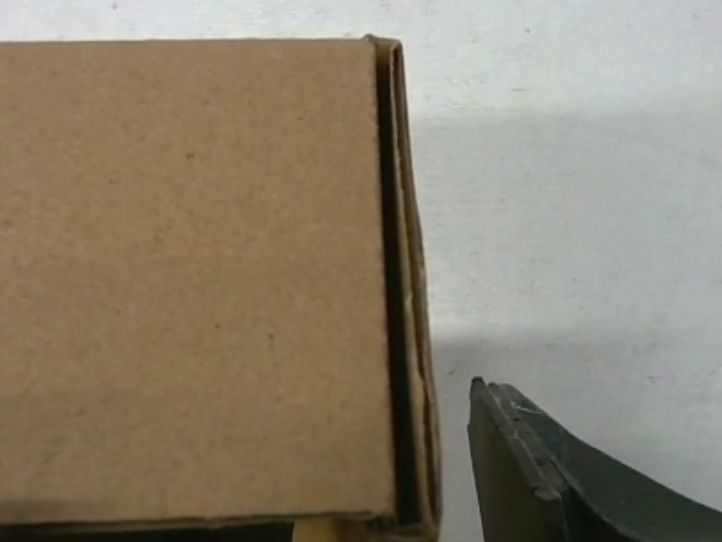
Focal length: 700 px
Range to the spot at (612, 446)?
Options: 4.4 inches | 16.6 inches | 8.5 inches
8.5 inches

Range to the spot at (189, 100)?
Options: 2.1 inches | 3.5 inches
3.5 inches

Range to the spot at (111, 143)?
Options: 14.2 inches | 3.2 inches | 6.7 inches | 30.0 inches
3.2 inches

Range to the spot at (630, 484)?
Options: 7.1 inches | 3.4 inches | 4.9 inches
3.4 inches

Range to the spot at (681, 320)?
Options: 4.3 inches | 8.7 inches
8.7 inches

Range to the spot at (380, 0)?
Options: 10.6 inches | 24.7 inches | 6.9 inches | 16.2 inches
10.6 inches

